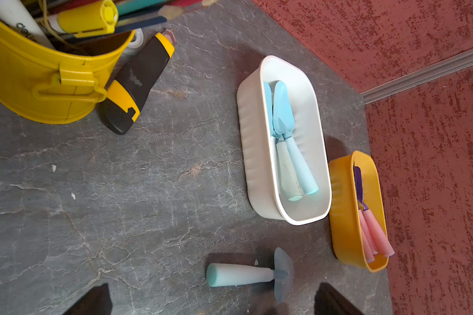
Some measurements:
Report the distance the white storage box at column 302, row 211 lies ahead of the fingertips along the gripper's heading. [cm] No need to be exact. 24 centimetres
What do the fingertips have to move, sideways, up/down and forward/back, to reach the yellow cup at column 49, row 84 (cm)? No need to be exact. left: 10 centimetres, up: 7 centimetres, forward: 8 centimetres
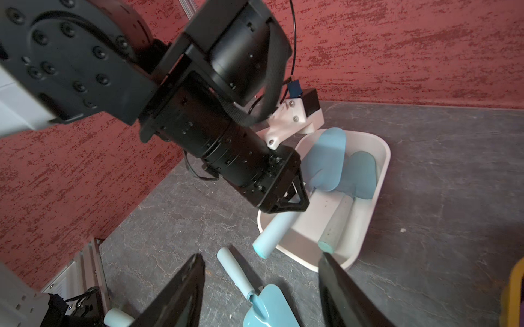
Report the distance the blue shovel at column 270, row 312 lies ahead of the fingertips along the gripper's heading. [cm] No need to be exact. 8 centimetres
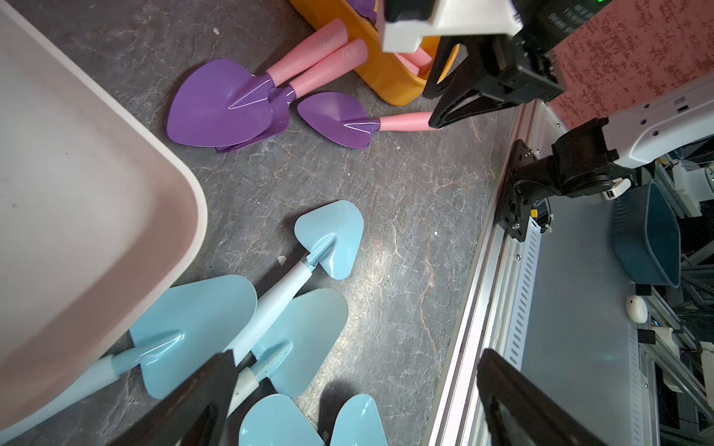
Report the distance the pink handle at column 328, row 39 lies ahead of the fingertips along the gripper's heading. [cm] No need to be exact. 27 centimetres
